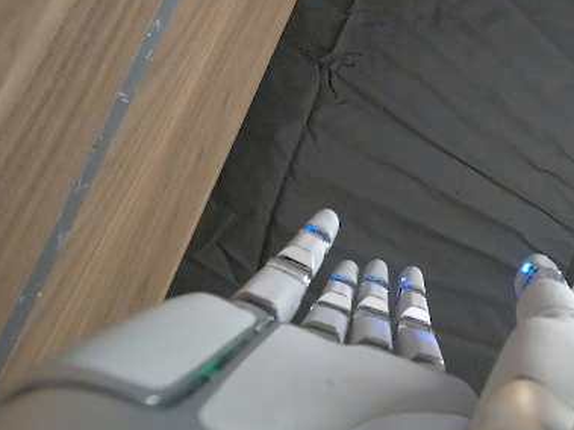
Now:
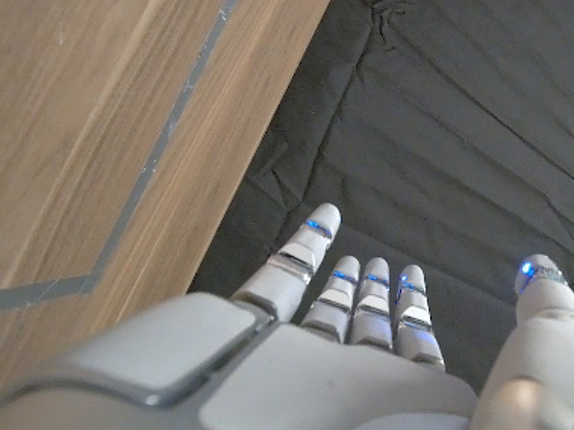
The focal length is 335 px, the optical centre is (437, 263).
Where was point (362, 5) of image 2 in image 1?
[308, 60]
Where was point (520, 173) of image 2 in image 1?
[490, 212]
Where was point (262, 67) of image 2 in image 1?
[191, 142]
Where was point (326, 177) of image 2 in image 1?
[282, 244]
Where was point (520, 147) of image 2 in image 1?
[487, 186]
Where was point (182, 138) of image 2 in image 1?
[81, 246]
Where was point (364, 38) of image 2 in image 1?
[312, 93]
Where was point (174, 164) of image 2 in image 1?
[73, 277]
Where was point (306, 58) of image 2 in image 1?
[249, 120]
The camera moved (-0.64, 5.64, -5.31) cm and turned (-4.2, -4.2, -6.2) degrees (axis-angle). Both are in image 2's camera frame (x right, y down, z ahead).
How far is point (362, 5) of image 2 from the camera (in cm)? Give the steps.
Same point in image 1: (308, 60)
Lens distortion: small, but non-square pixels can throw off triangulation
Depth ≈ 67.4 cm
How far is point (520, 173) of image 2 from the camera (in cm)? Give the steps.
Same point in image 1: (490, 212)
Lens distortion: small, but non-square pixels can throw off triangulation
Depth ≈ 86.5 cm
